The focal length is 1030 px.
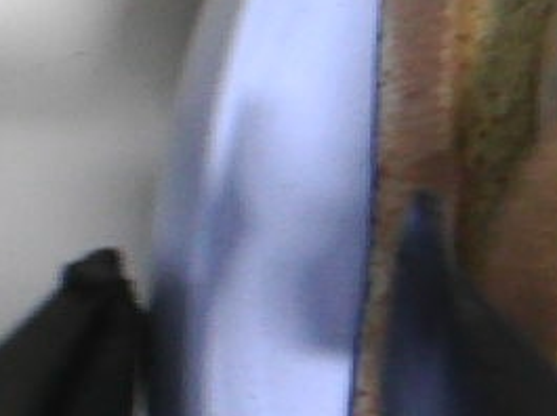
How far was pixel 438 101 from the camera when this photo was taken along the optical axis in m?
0.168

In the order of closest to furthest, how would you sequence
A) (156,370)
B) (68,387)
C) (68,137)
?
(68,387) < (156,370) < (68,137)

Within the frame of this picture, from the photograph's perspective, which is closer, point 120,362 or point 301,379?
point 120,362

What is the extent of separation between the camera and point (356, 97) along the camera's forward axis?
178 mm

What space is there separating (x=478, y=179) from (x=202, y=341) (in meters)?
0.063

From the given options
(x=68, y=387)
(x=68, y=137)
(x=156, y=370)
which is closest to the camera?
(x=68, y=387)

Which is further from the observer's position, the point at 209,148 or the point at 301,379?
the point at 301,379

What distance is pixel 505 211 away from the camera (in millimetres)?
155

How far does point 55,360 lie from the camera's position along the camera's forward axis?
9.6cm

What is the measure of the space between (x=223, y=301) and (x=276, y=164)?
23 mm

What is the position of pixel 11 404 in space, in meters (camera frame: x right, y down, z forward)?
(-0.022, 0.016, 0.088)

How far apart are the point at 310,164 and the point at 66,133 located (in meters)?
0.040

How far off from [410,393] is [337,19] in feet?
0.242

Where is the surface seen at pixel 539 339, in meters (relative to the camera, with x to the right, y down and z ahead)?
(0.035, 0.018, 0.142)

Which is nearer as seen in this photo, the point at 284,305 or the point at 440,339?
the point at 440,339

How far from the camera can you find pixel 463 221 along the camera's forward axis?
0.168m

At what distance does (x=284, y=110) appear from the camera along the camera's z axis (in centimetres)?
16.7

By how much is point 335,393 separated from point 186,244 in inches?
2.38

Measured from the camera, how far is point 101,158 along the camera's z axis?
0.166 metres

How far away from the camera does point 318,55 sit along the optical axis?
0.561ft

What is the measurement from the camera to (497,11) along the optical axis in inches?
6.75

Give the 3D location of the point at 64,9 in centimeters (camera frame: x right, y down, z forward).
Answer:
(-3.3, -3.1, 15.9)

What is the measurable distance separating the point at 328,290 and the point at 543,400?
0.279 ft
